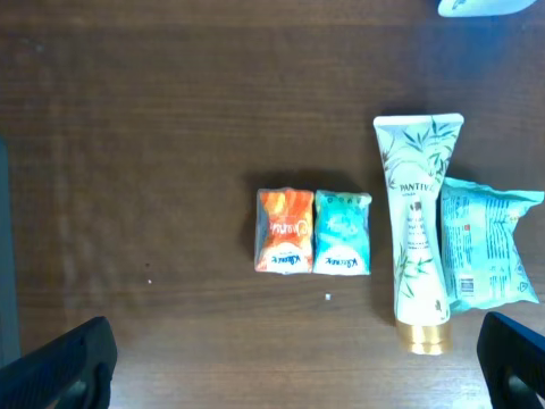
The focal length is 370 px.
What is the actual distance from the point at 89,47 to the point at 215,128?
0.459 ft

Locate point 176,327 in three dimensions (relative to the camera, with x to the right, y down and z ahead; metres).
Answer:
(-0.093, 0.120, 0.366)

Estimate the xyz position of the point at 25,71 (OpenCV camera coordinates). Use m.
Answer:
(-0.230, -0.125, 0.361)

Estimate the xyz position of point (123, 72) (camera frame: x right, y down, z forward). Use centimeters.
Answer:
(-14.0, -12.5, 35.7)

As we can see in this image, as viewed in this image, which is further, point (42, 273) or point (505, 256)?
point (42, 273)

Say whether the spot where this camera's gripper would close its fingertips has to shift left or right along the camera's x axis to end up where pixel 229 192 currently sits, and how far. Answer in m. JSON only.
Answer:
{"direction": "left", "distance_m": 0.046}

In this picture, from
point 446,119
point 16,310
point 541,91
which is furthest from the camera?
point 16,310

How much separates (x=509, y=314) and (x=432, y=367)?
0.311 ft

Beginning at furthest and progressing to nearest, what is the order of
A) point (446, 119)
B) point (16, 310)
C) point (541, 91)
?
point (16, 310)
point (541, 91)
point (446, 119)

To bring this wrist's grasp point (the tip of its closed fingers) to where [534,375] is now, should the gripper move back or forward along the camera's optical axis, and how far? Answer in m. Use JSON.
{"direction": "back", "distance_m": 0.025}

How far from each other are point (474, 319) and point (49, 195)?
0.432 metres

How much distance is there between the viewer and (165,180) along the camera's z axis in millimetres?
360

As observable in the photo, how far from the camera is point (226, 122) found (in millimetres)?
355

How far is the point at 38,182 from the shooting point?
0.365 meters

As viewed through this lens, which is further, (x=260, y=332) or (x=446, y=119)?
(x=260, y=332)

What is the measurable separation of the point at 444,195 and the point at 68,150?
13.94 inches

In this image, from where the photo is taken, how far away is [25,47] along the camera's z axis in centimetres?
36.0

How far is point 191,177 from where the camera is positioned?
35.9 centimetres

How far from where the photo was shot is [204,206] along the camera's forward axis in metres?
0.359

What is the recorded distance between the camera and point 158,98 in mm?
357

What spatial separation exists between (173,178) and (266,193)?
0.313ft

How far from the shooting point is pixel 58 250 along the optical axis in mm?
367

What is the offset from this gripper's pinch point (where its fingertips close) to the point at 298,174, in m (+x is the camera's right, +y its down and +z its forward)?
(0.019, -0.063, 0.259)

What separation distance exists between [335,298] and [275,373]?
0.314ft

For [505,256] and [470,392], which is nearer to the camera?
[505,256]

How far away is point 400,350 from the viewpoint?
1.173ft

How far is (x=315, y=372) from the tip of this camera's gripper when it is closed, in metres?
0.301
